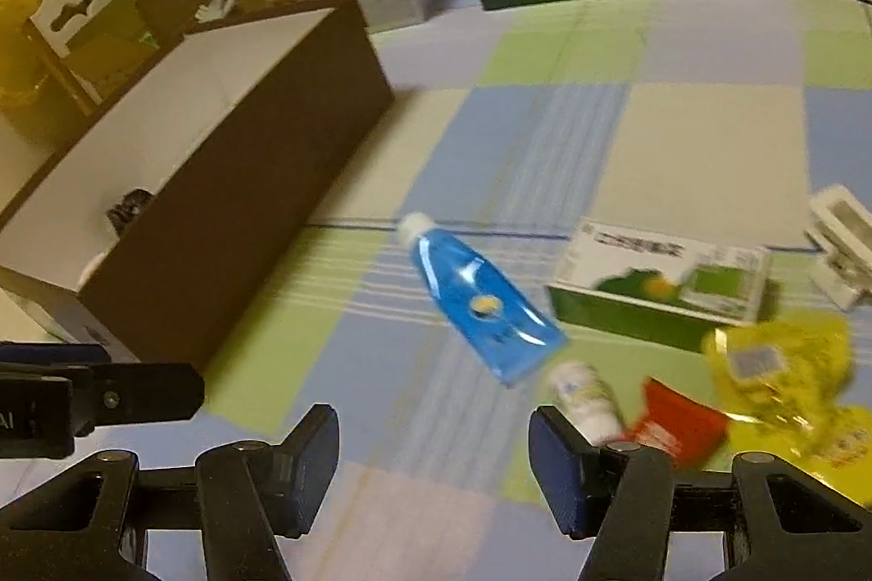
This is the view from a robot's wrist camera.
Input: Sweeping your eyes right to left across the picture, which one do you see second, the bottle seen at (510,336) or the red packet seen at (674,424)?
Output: The bottle
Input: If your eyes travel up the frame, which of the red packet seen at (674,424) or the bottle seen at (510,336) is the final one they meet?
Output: The bottle
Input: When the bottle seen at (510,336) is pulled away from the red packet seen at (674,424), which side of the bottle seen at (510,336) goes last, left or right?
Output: Right
